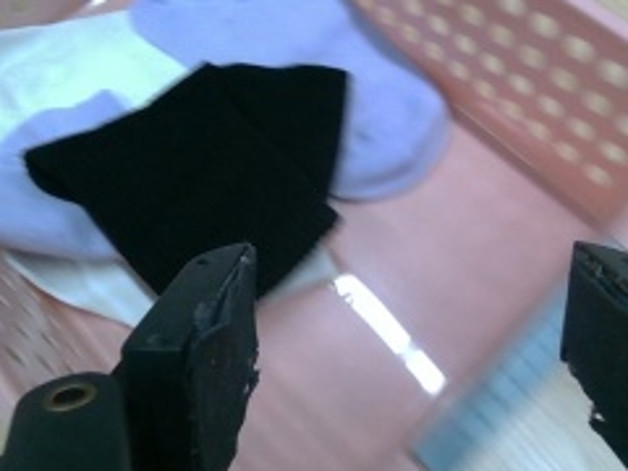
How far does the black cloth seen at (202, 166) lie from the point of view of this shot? 238 mm.
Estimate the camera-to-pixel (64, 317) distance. 239 mm.
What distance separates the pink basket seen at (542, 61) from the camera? 206 mm.
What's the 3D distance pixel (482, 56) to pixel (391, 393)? 141 mm.
